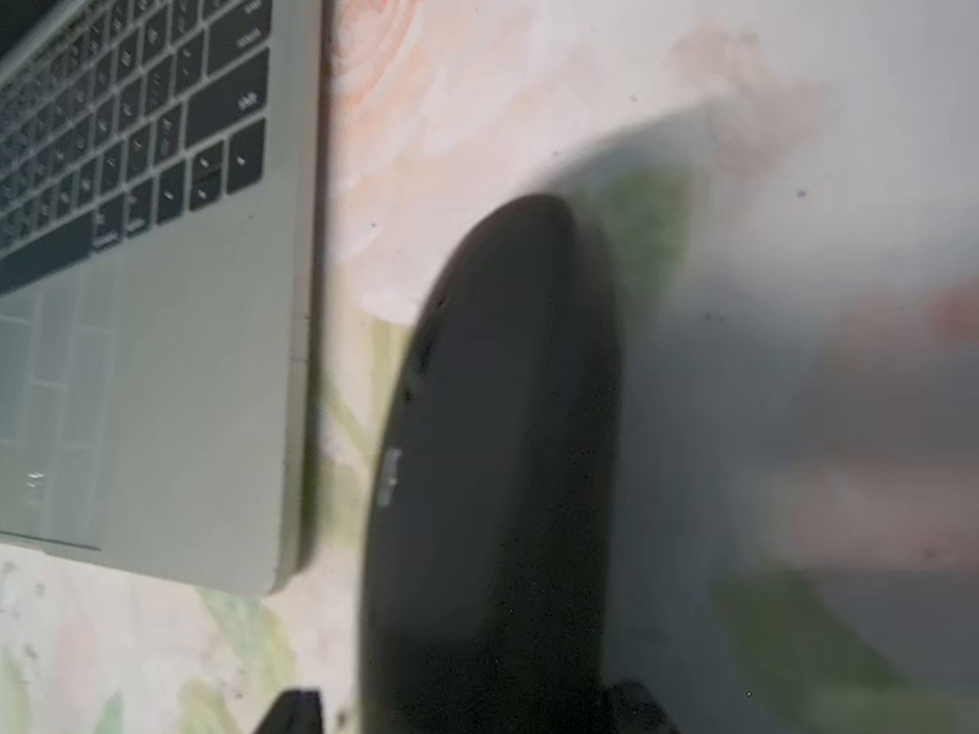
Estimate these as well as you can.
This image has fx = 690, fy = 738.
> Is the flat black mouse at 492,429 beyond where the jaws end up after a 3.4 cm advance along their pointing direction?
No
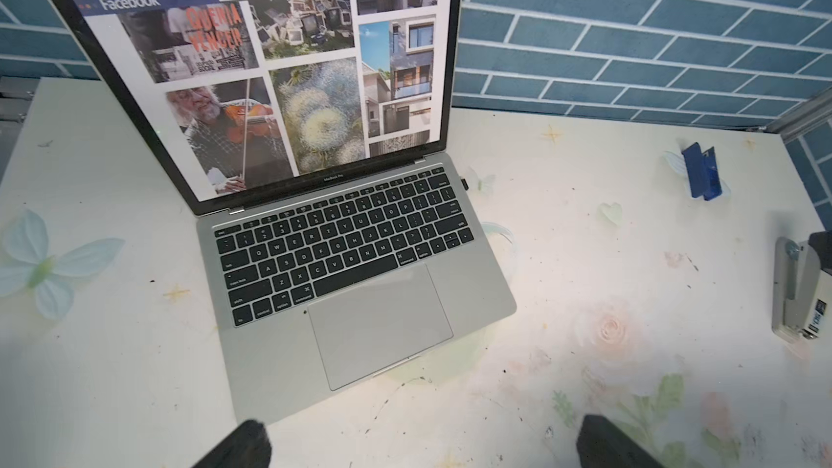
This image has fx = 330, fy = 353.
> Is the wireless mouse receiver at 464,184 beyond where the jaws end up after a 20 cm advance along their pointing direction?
Yes
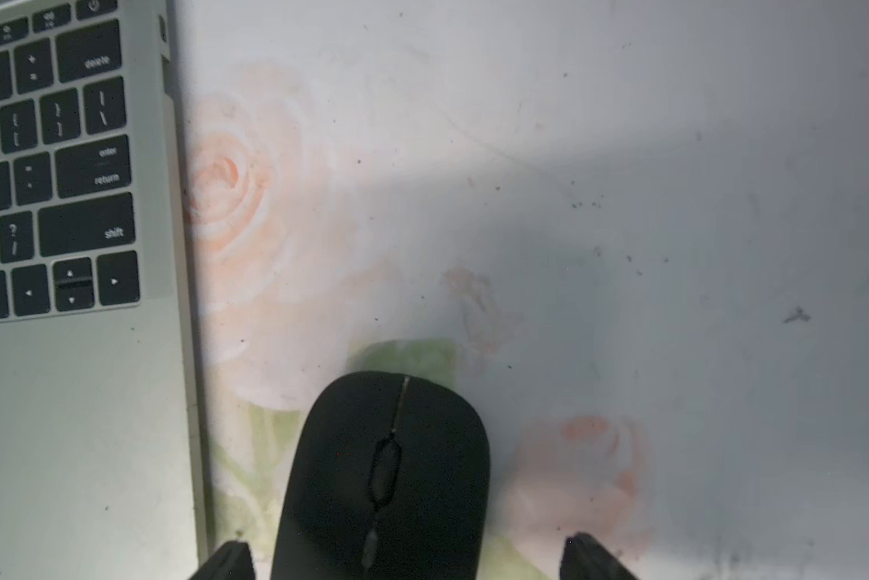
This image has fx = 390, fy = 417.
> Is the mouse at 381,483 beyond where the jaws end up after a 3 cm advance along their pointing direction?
No
